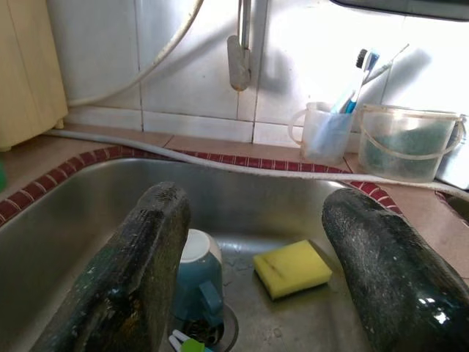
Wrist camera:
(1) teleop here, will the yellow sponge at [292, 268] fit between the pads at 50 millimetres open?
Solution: No
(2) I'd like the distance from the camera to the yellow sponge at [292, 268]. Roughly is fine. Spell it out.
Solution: Four hundred twenty-five millimetres
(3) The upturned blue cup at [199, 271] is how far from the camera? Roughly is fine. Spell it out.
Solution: Three hundred thirty-four millimetres
